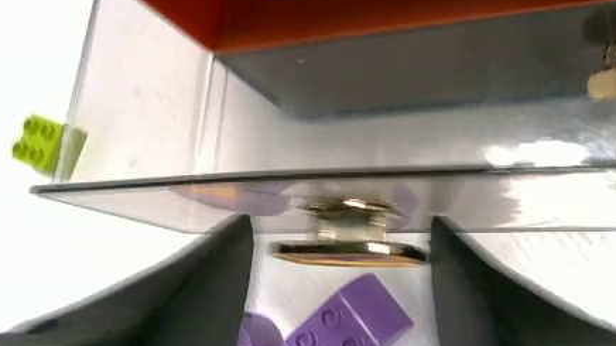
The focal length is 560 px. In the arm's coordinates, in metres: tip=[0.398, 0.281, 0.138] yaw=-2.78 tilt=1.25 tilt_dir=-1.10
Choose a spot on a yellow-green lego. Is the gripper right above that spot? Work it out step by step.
Yellow-green lego: at (38, 148)
Going straight down, the gripper lands at: (433, 286)
Error right in the picture ~ -0.239 m
Error up in the picture ~ 0.090 m
Picture right, in the arm's axes = (cos(yaw), sin(yaw)) = (cos(-2.78), sin(-2.78)) = (-0.935, -0.354)
Picture up, in the arm's axes = (-sin(yaw), cos(yaw)) = (0.354, -0.935)
Move = error right * picture right + error up * picture up = -0.239 * (-0.935, -0.354) + 0.090 * (0.354, -0.935) = (0.255, 0.000) m
Goal = tip + move = (0.398, 0.281) + (0.255, 0.000) = (0.653, 0.281) m
Distance to move = sqrt(0.255**2 + 0.000**2) = 0.255 m
Lined up (within 0.02 m)? 0.255 >= 0.02, so no
